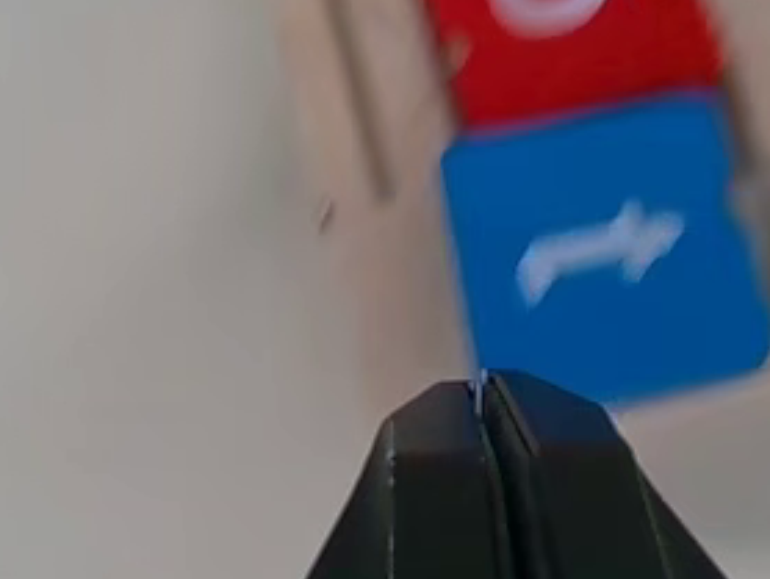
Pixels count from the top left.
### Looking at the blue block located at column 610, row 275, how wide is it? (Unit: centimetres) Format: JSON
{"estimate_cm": 3.0}

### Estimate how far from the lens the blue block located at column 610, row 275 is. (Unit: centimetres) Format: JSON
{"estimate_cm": 11.3}

